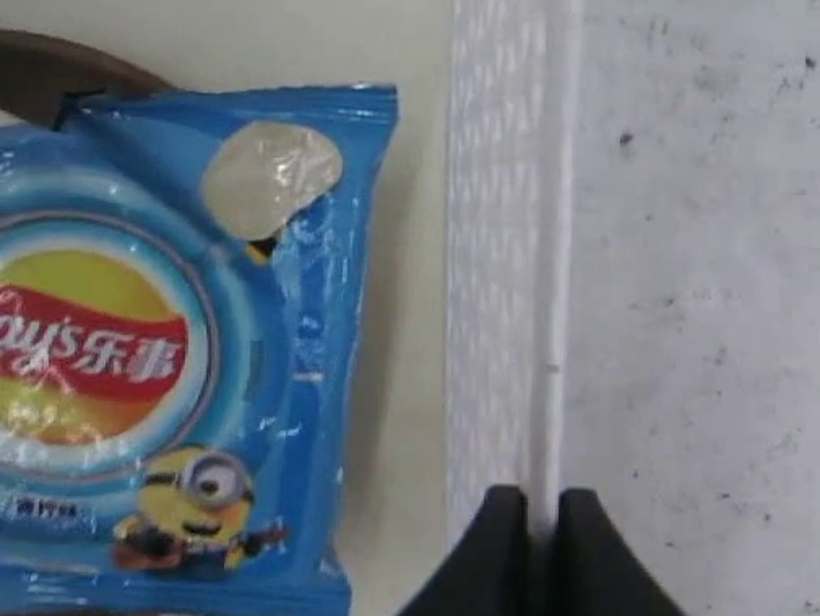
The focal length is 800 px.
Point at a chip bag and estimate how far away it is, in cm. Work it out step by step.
Location: (185, 229)
Edges: (198, 95), (198, 613)
Apparent size = 613 - 95 = 518 px
Physical size ≈ 12.1 cm
Distance = focal length × physical size / apparent size = 800 × 12.1 / 518 = 18.7 cm
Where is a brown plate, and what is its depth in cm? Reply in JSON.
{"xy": [41, 67], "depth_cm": 20.4}
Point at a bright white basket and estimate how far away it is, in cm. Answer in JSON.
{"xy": [744, 255], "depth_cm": 24.0}
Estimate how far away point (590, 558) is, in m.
0.093
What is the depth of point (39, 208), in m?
0.171
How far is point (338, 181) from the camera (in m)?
0.190
